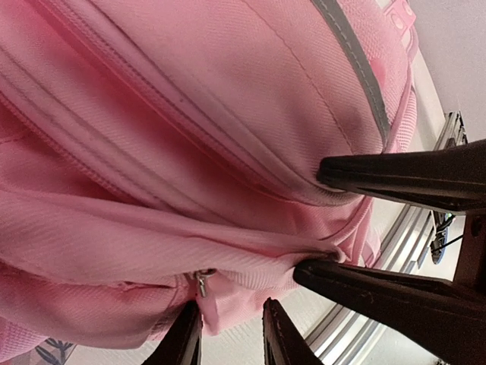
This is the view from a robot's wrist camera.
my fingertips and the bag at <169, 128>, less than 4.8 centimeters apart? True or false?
false
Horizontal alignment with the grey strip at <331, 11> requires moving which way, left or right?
right
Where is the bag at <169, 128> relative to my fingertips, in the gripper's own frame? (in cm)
2.1 centimeters to the left / 6.8 centimeters up / 1.3 centimeters forward
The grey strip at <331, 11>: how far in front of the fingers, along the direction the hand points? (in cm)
3.6 centimeters
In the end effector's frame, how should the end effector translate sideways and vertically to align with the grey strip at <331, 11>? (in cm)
3.5 centimeters to the right / 10.9 centimeters up
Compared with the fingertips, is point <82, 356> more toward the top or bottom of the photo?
bottom
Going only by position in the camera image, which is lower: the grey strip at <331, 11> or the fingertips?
the fingertips
